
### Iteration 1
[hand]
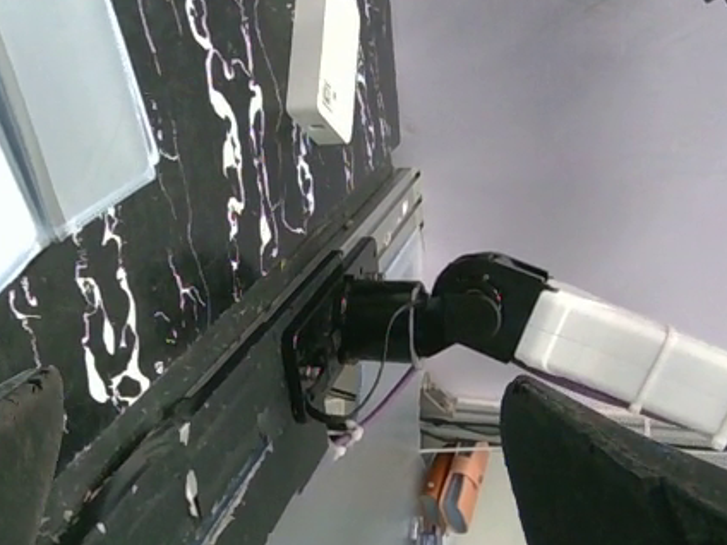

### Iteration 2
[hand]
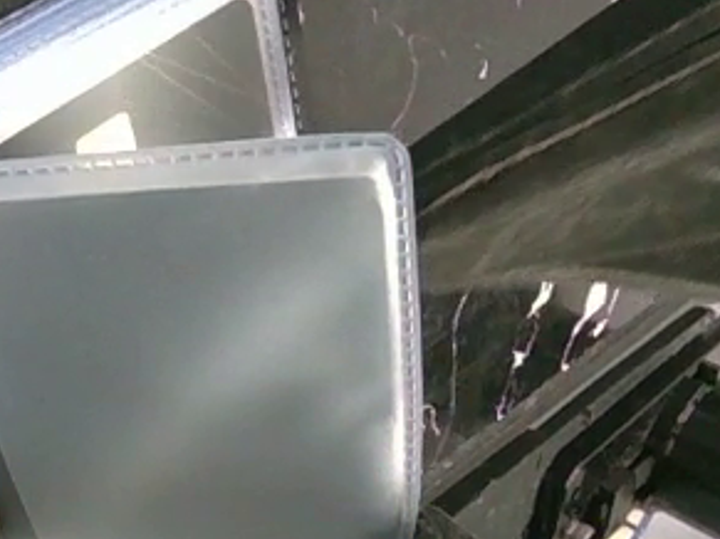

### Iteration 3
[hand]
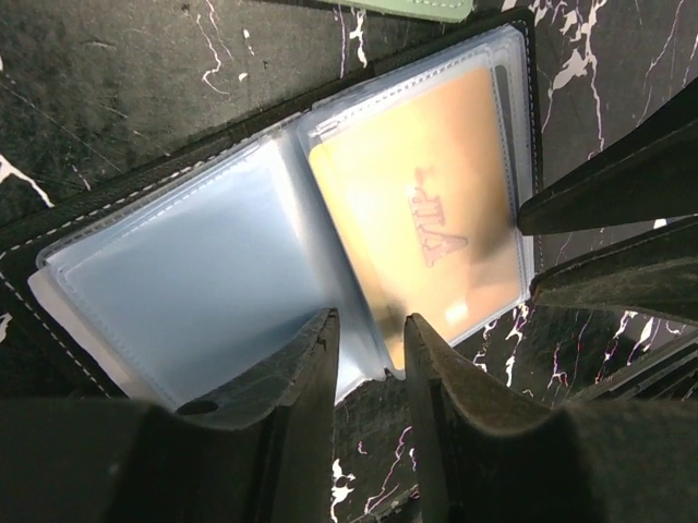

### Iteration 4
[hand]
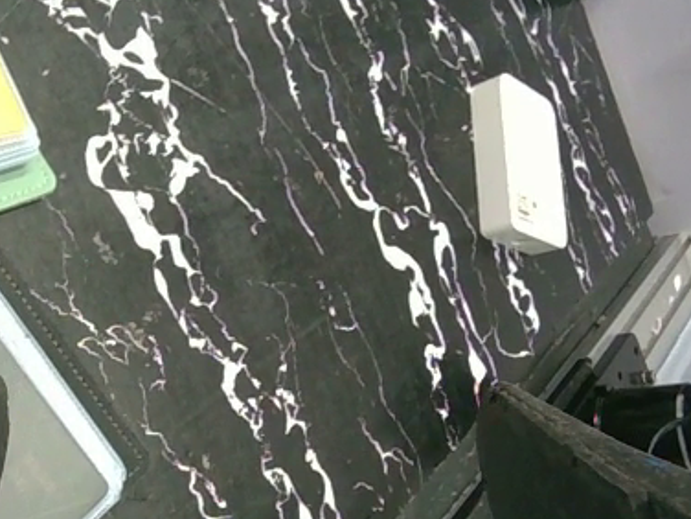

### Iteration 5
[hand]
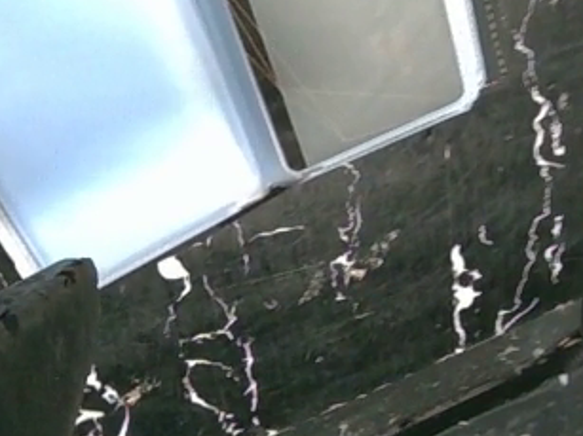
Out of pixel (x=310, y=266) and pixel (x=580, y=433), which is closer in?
pixel (x=310, y=266)
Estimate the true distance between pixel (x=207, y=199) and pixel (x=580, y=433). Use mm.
around 220 mm
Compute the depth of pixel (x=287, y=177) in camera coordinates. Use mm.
around 223 mm
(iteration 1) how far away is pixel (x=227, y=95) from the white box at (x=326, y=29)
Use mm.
around 118 mm
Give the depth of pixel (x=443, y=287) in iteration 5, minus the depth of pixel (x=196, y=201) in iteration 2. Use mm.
172 mm
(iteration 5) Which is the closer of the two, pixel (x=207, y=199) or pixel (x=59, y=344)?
pixel (x=59, y=344)
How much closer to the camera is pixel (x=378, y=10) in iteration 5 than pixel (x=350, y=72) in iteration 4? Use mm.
220 mm
